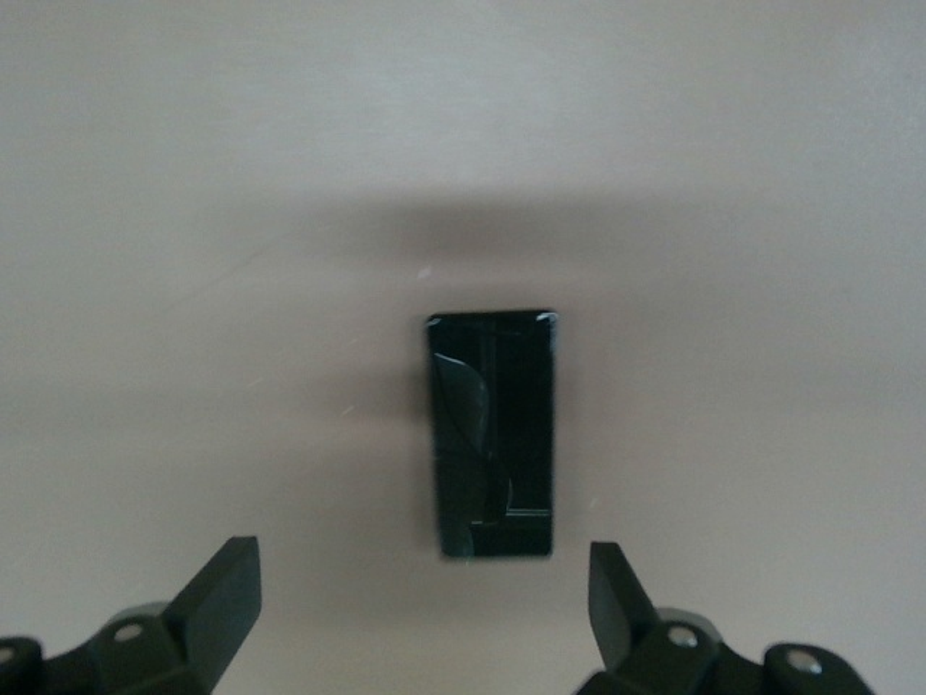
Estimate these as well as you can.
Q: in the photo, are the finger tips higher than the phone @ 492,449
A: No.
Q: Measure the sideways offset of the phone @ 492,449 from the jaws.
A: I'd say 2.7 centimetres right.
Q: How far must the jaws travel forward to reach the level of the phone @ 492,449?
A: About 15.6 centimetres.
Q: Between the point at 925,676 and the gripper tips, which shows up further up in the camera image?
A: The gripper tips are further up in the camera image.
